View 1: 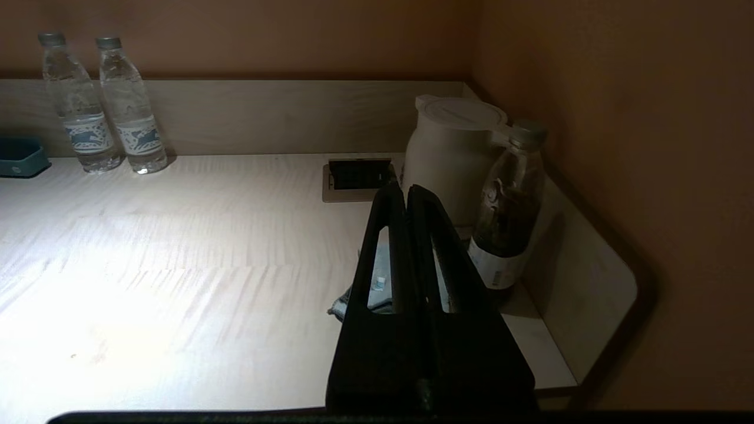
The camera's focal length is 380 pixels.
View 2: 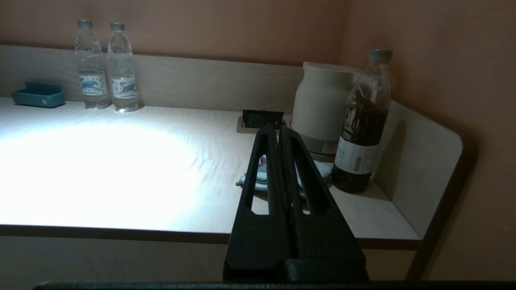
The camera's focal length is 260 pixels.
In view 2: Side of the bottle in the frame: right.
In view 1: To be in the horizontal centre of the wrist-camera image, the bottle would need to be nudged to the right.
